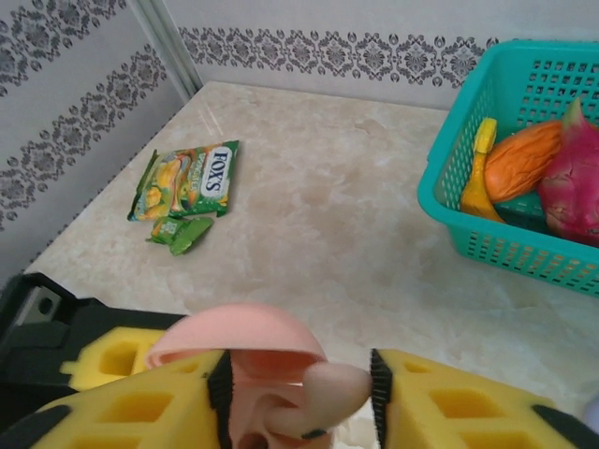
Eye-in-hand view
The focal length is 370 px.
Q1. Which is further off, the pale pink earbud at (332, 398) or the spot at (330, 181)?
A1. The spot at (330, 181).

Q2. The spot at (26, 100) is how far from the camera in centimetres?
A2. 52.7 cm.

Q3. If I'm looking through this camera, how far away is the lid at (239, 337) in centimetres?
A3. 8.9 cm.

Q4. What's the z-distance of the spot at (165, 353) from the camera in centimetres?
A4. 9.3 cm.

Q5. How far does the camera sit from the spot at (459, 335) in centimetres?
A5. 34.0 cm.

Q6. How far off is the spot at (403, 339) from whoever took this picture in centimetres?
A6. 35.1 cm.

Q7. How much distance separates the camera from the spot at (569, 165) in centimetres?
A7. 32.1 cm.

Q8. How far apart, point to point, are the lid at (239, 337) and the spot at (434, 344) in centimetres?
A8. 30.0 cm.

